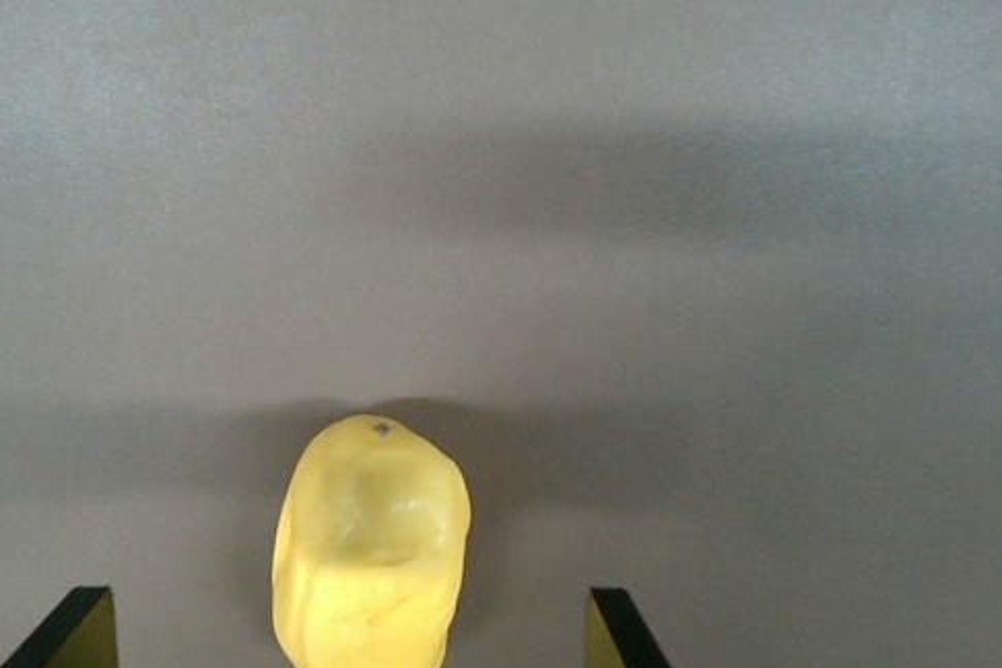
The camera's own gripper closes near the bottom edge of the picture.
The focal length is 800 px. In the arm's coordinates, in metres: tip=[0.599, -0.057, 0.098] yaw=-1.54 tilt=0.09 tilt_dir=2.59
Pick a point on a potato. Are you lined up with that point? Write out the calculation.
Potato: pixel (370, 561)
Spot straight below the gripper: (372, 539)
Error right in the image ≈ 0.000 m
Error up in the image ≈ -0.005 m
Image right, in the arm's axes = (cos(yaw), sin(yaw)) = (cos(-1.54), sin(-1.54)) = (0.031, -1.000)
Image up, in the arm's axes = (-sin(yaw), cos(yaw)) = (1.000, 0.031)
Move = error right × image right + error up × image up = 0.000 × (0.031, -1.000) + (-0.005) × (1.000, 0.031) = (-0.005, 0.000) m
New position = tip + move = (0.599, -0.057) + (-0.005, 0.000) = (0.594, -0.057) m
Distance to move = √((-0.005)² + 0.000²) = 0.005 m
Lined up (within 0.02 m)? 0.005 < 0.02, so yes
